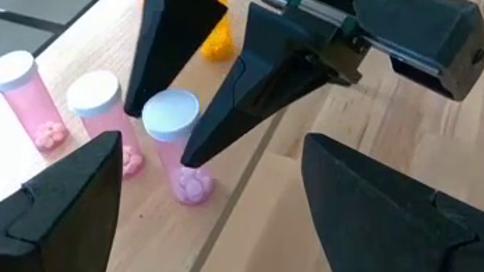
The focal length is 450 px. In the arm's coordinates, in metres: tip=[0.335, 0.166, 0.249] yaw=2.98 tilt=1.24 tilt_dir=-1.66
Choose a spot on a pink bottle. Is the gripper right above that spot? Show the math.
Pink bottle: at (14, 77)
Where the gripper would land: below the picture
Offset right in the picture ~ -0.112 m
Offset up in the picture ~ 0.114 m
Picture right, in the arm's axes = (cos(yaw), sin(yaw)) = (cos(2.98), sin(2.98)) = (-0.987, 0.161)
Picture up, in the arm's axes = (-sin(yaw), cos(yaw)) = (-0.161, -0.987)
Move = offset right * picture right + offset up * picture up = -0.112 * (-0.987, 0.161) + 0.114 * (-0.161, -0.987) = (0.092, -0.131) m
Goal = tip + move = (0.335, 0.166) + (0.092, -0.131) = (0.427, 0.035) m
Distance to move = sqrt(0.092**2 + (-0.131)**2) = 0.160 m
Lined up (within 0.02 m)? 0.160 >= 0.02, so no
